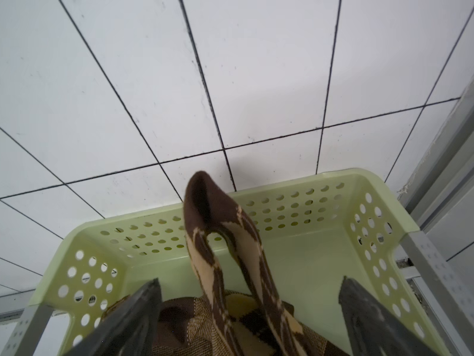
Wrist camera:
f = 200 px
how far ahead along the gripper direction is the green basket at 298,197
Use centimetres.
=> Approx. 11 centimetres.
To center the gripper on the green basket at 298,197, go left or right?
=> Right.
